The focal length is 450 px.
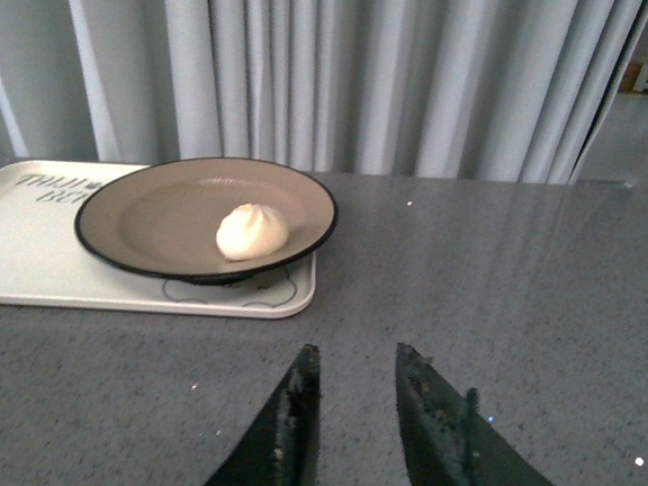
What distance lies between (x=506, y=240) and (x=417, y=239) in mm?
100

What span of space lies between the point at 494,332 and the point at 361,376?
0.123 meters

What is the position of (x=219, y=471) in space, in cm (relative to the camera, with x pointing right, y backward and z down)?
(-1.5, -6.1, 3.2)

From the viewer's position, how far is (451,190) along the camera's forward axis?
61.0 centimetres

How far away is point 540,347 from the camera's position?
1.133 ft

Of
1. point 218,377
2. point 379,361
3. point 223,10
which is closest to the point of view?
point 218,377

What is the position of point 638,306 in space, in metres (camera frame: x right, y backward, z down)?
(0.280, -0.401, 0.057)

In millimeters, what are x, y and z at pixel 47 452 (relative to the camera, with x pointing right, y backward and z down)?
(-155, -241, 118)

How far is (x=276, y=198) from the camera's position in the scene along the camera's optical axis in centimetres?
46.5

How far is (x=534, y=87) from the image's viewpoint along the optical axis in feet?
1.900

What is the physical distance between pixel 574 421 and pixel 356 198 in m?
0.355

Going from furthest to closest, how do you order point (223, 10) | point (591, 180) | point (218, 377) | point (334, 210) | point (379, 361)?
point (591, 180) > point (223, 10) > point (334, 210) > point (379, 361) > point (218, 377)

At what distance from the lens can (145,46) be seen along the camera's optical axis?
0.559m

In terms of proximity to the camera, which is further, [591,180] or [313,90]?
[591,180]

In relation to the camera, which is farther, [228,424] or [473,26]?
[473,26]

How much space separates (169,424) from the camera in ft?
0.859

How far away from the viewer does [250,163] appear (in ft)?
1.643

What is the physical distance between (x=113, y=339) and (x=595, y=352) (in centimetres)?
36.4

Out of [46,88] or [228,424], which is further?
[46,88]

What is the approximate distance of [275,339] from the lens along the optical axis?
33.3 cm

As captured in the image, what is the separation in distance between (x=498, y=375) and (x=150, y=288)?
0.924 ft

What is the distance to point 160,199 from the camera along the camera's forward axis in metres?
0.451

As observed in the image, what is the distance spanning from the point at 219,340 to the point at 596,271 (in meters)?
0.372
